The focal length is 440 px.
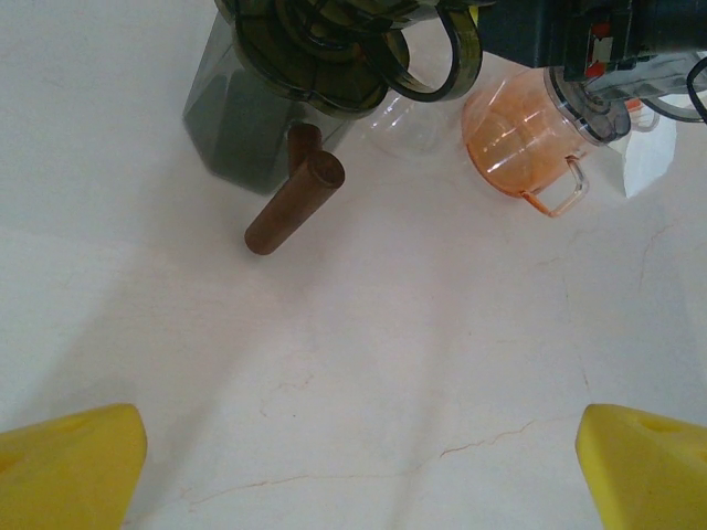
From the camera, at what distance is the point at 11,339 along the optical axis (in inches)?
7.61

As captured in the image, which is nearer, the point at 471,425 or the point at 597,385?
the point at 471,425

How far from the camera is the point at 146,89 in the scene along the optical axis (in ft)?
0.831

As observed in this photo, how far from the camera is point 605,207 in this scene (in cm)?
46.1

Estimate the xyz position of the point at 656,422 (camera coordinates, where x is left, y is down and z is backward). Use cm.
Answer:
(-5.7, 3.0, -8.0)

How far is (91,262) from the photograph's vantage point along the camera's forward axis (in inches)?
8.53

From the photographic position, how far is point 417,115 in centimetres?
35.8

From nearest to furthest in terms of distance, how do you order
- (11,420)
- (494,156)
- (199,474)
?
(11,420) → (199,474) → (494,156)

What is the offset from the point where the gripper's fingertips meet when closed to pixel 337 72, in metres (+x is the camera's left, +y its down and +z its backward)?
(0.009, -0.117, -0.091)

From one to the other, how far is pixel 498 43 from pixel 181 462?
10.09 inches

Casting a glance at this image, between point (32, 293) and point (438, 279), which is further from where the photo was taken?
point (438, 279)

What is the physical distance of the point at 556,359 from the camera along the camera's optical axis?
36.2cm

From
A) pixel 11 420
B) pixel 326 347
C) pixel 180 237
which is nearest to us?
pixel 11 420

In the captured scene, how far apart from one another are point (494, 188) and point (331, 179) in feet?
0.786

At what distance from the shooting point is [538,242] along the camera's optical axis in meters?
0.391

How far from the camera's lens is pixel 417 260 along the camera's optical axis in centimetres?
31.8

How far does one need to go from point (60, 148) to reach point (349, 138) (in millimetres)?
179

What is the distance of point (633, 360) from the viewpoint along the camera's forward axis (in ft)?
1.358

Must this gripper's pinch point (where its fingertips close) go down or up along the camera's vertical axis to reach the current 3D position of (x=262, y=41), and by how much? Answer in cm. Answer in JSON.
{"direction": "up", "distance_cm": 12.4}

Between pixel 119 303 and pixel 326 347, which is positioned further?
pixel 326 347

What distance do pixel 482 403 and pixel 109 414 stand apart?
27.6cm

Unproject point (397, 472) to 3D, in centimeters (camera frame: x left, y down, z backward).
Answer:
(-2.6, 12.8, -26.6)

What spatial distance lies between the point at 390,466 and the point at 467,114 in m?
0.296

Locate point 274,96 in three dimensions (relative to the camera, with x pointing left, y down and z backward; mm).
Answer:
(35, -74, -192)

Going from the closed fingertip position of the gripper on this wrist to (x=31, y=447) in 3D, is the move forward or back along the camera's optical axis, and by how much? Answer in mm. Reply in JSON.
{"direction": "back", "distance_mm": 22}

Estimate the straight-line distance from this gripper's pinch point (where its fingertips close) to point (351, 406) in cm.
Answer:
17.8

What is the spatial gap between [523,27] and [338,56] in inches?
3.50
